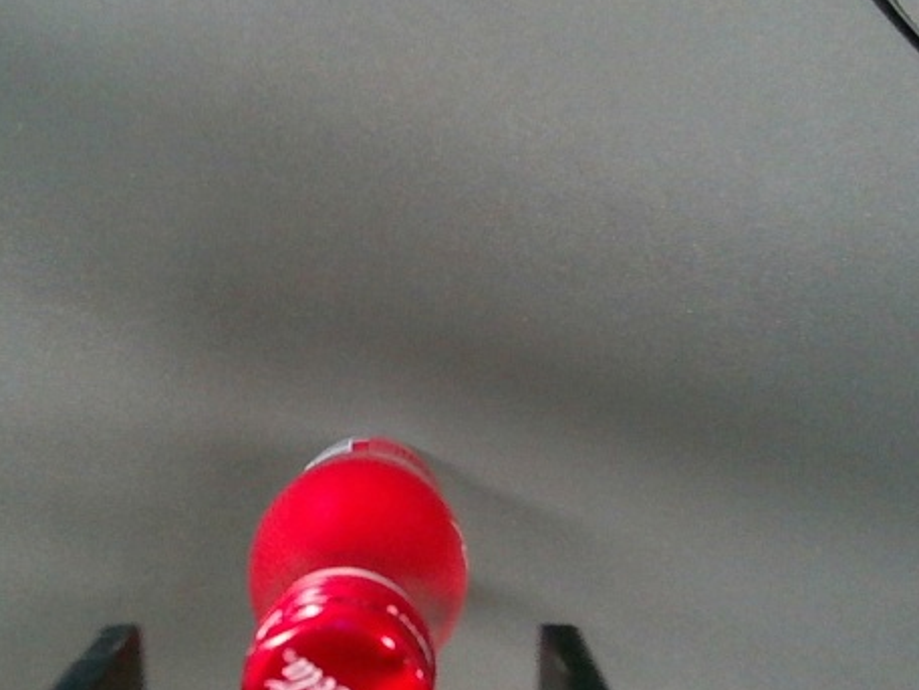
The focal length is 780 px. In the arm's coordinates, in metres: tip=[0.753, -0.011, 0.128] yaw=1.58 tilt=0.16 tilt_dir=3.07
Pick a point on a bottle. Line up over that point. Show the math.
Bottle: pixel (359, 571)
Where the gripper would land: (331, 647)
Gap right in the image: about 0.006 m
Gap up in the image: about 0.022 m
Image right, in the arm's axes = (cos(yaw), sin(yaw)) = (cos(1.58), sin(1.58)) = (-0.009, 1.000)
Image up, in the arm's axes = (-sin(yaw), cos(yaw)) = (-1.000, -0.009)
Move = gap right * image right + gap up * image up = 0.006 * (-0.009, 1.000) + 0.022 * (-1.000, -0.009) = (-0.022, 0.006) m
New position = tip + move = (0.753, -0.011) + (-0.022, 0.006) = (0.731, -0.005) m
Distance to move = sqrt((-0.022)^2 + 0.006^2) = 0.023 m
Already lined up (within 0.02 m)? 0.023 >= 0.02, so no
